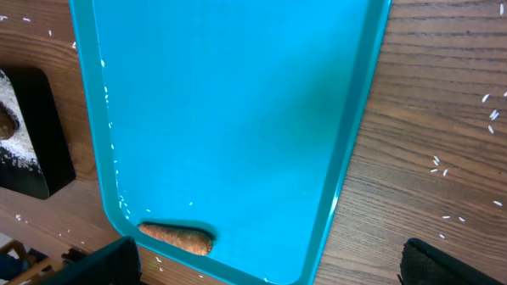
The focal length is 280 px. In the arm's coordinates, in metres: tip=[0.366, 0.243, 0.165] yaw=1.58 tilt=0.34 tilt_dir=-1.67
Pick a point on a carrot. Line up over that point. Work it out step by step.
Carrot: at (176, 238)
Where the gripper would land: (333, 122)
Offset right in the picture ≈ -0.178 m
Offset up in the picture ≈ -0.165 m
Picture right, in the arm's axes = (cos(yaw), sin(yaw)) = (cos(1.58), sin(1.58)) = (-0.009, 1.000)
Picture up, in the arm's axes = (-sin(yaw), cos(yaw)) = (-1.000, -0.009)
Move = offset right × picture right + offset up × picture up = -0.178 × (-0.009, 1.000) + (-0.165) × (-1.000, -0.009) = (0.167, -0.177) m
Target = tip + move = (0.366, 0.243) + (0.167, -0.177) = (0.533, 0.066) m
Distance to move = √(0.167² + (-0.177)²) = 0.243 m
Already lined up (within 0.02 m)? 0.243 ≥ 0.02, so no
